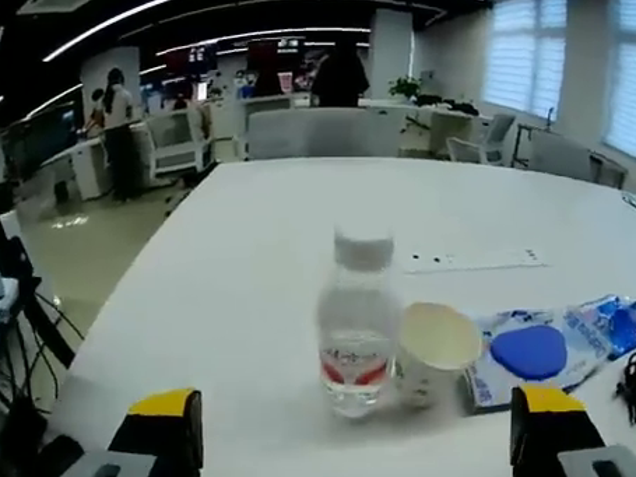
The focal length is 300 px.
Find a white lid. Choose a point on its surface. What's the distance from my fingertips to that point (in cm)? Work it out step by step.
Where the fingertips would meet: pixel (350, 376), depth ≈ 12.4 cm
White lid: pixel (365, 248), depth ≈ 14.7 cm
Ahead = object depth - fingertip depth = 14.7 - 12.4 = 2.3 cm
Right of the fingertips ≈ 0.7 cm
Down from the fingertips ≈ -5.8 cm
Straight-line distance = √(ahead² + right² + down²) = √(2.3² + 0.7² + (-5.8)²) = 6.3 cm
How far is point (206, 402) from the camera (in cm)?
23.4
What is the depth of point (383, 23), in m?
4.25
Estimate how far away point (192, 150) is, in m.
1.99
